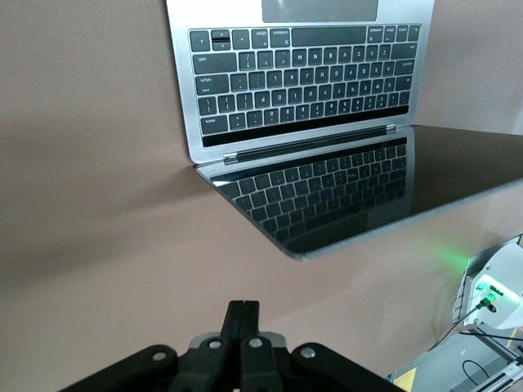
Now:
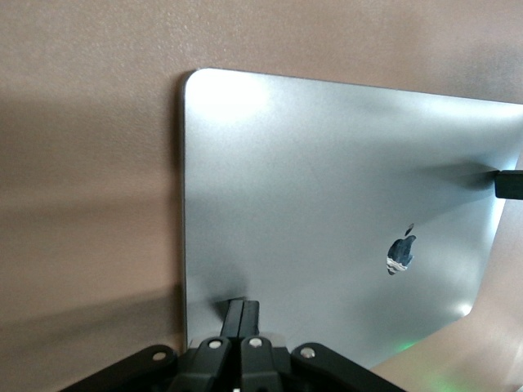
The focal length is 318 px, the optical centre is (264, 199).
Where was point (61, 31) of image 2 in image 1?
out of view
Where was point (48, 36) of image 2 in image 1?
out of view
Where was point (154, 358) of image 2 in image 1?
on the gripper
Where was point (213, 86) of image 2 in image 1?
out of view
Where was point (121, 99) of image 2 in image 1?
out of view
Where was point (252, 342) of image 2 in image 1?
on the gripper
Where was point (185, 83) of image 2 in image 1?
out of view
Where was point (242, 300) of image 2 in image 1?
on the gripper
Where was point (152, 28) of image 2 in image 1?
out of view
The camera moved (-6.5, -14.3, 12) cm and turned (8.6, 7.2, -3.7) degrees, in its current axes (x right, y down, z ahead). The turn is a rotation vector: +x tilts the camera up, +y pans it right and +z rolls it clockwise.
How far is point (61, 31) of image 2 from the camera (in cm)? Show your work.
In image 1: out of view, so can't triangulate
Depth by eye ≈ 10.1 cm
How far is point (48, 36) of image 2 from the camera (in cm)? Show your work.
In image 1: out of view, so can't triangulate
Depth by eye ≈ 9.9 cm
